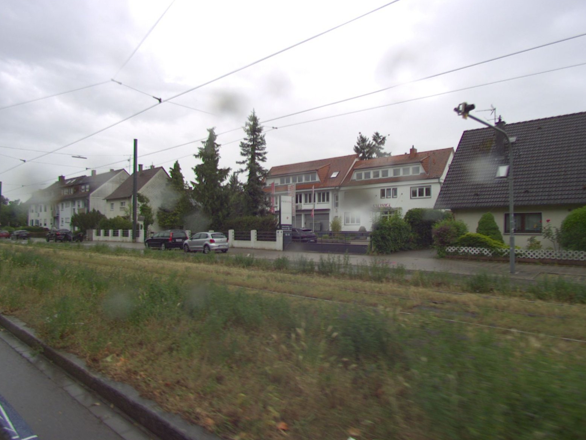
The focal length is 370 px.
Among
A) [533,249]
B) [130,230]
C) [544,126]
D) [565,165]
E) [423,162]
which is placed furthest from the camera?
[423,162]

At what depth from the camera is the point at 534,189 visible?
21188 mm

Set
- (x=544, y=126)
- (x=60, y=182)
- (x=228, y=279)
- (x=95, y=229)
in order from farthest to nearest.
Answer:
(x=60, y=182), (x=95, y=229), (x=544, y=126), (x=228, y=279)

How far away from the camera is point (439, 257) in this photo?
19.5 m

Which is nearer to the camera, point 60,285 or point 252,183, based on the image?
point 60,285

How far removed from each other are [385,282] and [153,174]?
172 feet

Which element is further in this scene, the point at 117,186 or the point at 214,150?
the point at 117,186

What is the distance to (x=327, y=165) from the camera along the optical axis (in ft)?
197

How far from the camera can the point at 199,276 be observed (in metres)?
11.9

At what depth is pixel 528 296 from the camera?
8536 mm

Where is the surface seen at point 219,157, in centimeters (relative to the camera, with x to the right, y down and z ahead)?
(-706, -587, 3616)

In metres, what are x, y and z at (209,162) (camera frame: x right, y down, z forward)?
(-7.90, -5.27, 35.60)

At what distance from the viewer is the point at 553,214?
66.6 feet

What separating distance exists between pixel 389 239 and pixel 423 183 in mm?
25613

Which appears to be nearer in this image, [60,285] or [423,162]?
[60,285]

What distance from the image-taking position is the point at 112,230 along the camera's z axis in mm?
47112

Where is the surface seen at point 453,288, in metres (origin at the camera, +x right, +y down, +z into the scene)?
(4.17, 1.72, 9.69)

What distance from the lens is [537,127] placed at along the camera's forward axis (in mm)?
25073

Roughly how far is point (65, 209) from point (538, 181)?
7387cm

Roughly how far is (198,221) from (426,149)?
31853mm

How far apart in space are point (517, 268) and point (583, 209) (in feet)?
16.2

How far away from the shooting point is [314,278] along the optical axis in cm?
1177

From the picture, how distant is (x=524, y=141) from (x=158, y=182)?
47.9 m
